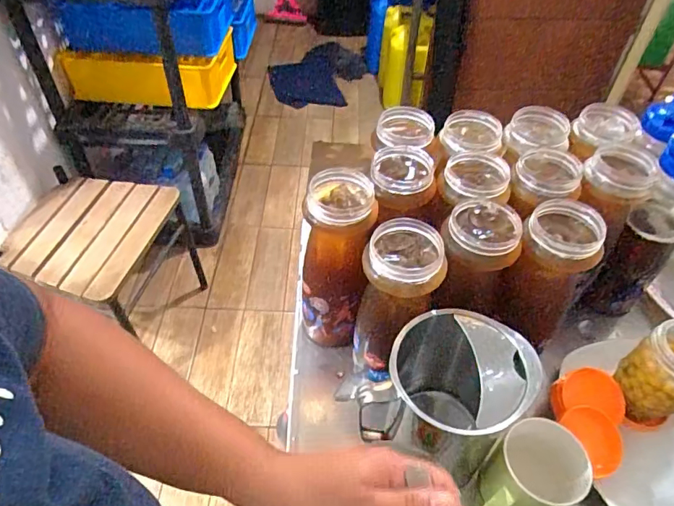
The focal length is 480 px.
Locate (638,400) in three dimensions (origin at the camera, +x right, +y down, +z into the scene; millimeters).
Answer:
(341, 167, 548)

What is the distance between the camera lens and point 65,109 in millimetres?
1510

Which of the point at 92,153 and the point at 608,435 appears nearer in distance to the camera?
the point at 608,435

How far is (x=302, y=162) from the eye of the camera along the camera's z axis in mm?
2324

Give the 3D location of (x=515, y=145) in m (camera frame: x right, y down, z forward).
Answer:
(0.221, -0.133, 0.599)

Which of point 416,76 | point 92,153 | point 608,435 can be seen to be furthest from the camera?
point 416,76

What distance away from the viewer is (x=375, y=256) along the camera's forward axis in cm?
45.3

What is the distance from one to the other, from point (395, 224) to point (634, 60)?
2568mm

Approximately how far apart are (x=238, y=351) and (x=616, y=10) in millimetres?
2179

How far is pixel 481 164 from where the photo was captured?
1.846 ft

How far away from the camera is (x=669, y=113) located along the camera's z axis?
0.597 meters

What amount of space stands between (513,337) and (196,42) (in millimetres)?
1445

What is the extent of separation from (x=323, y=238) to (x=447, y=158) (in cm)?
17.4

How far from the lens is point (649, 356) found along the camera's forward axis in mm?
525

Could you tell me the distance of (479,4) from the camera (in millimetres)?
2160

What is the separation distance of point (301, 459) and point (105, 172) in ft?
5.085

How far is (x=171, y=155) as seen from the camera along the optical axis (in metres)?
1.543

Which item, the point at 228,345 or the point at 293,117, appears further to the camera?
the point at 293,117

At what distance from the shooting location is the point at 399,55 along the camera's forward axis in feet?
8.039

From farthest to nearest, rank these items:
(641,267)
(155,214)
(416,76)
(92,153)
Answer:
(416,76) > (92,153) > (155,214) > (641,267)

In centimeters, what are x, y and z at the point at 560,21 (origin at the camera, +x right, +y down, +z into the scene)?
(102.1, -106.0, 221.3)

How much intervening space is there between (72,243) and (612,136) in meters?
1.270

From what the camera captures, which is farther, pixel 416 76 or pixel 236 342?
pixel 416 76
